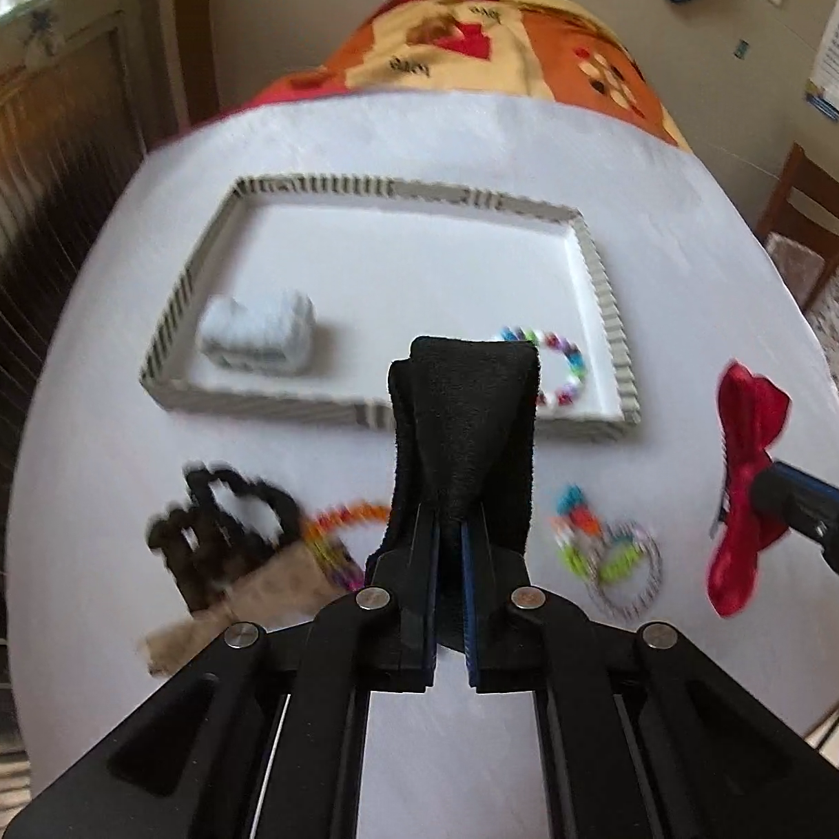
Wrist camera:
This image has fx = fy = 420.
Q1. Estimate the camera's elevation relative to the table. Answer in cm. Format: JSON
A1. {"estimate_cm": 25.0}

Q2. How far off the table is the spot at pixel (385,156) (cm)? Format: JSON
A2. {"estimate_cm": 2.3}

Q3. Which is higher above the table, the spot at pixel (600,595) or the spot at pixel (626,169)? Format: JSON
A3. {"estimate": "spot at pixel (626,169)"}

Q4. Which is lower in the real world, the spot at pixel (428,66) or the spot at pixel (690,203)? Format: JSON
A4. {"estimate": "spot at pixel (690,203)"}

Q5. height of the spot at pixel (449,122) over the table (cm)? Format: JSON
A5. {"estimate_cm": 4.6}

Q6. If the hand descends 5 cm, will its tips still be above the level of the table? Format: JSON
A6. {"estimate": true}

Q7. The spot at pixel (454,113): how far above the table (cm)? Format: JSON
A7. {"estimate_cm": 5.3}

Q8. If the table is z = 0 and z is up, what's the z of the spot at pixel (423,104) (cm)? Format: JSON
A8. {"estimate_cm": 5.5}

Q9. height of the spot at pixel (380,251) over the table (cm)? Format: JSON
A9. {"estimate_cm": 0.0}

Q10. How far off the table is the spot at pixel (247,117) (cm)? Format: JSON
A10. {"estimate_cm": 4.7}

